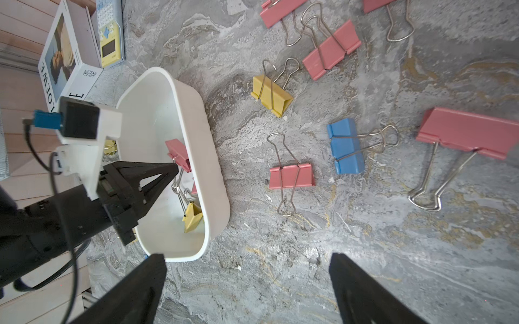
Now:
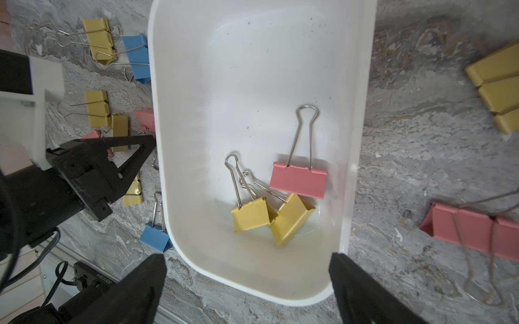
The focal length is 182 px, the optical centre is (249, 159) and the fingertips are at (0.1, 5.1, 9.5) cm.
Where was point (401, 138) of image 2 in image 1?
[246, 138]
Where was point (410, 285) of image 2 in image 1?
[289, 232]
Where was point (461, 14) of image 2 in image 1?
[243, 71]
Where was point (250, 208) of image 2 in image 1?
[188, 212]
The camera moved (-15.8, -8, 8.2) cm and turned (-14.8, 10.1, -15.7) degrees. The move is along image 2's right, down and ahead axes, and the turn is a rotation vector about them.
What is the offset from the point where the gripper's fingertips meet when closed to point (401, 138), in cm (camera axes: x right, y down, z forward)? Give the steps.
Same point in image 1: (246, 138)
Lens distortion: small
Corrected for the turn = (246, 138) rotated by (14.8, -10.1, 15.7) degrees = (226, 83)
Shift in x = 226 - 401 = -175 px
Pixels from centre = 226 - 249 = -23 px
Depth = (focal length × move right - pixels from centre × move ahead) / shift = (182 × (-15.8) - (-23) × 8.2) / (-175) = (-2875.6 - (-188.6)) / (-175) = -2687 / (-175) = 15.4 cm
Right of the camera ≈ 13.0 cm
Down from the camera ≈ -1.7 cm
From the fingertips = (right, down, depth) - fingertips = (13.0, -1.7, 15.4) - (0.1, 5.1, 9.5) = (12.9, -6.8, 5.9) cm
If I closed now, would that point be between the fingertips? no
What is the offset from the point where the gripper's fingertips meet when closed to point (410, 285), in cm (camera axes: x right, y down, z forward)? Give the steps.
Same point in image 1: (289, 232)
Lens distortion: small
Corrected for the turn = (289, 232) rotated by (14.8, -10.1, 15.7) degrees = (242, 184)
Shift in x = 242 - 410 = -168 px
Pixels from centre = 242 - 249 = -7 px
Depth = (focal length × move right - pixels from centre × move ahead) / shift = (182 × (-15.8) - (-7) × 8.2) / (-168) = (-2875.6 - (-57.4)) / (-168) = -2818.2 / (-168) = 16.8 cm
Right of the camera ≈ 15.0 cm
Down from the camera ≈ 10.9 cm
From the fingertips = (right, down, depth) - fingertips = (15.0, 10.9, 16.8) - (0.1, 5.1, 9.5) = (14.9, 5.8, 7.3) cm
If I closed now, would that point be between the fingertips? no
